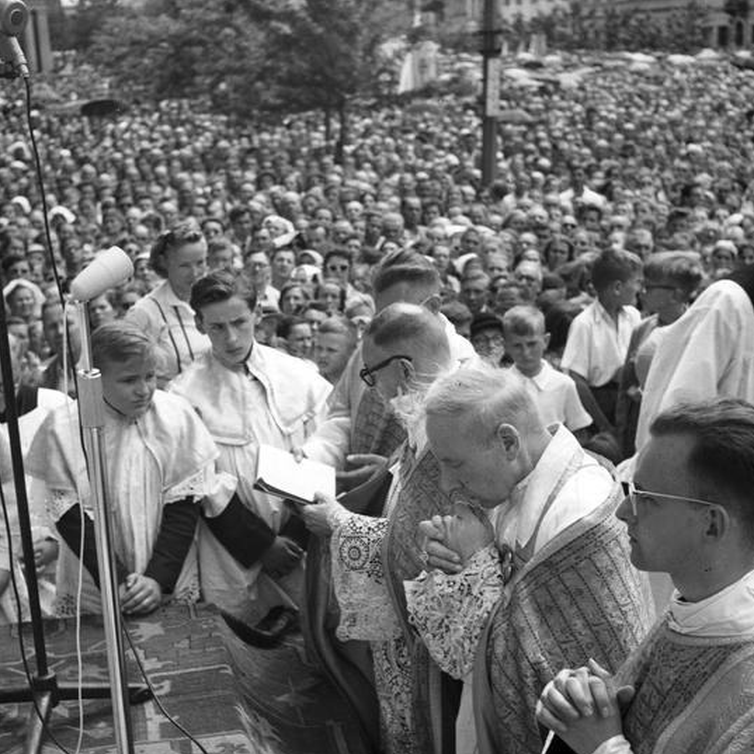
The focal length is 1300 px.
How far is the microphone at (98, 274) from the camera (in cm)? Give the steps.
Edge pixels: (69, 296), (133, 264)
Actual span across the view ~ 14.2 cm
Span in pixels = sqrt((133 - 69)**2 + (296 - 264)**2) = 72 px
Distance from the camera = focal length * actual span / span in pixels = 1300 * 14.2 / 72 = 256.4 cm
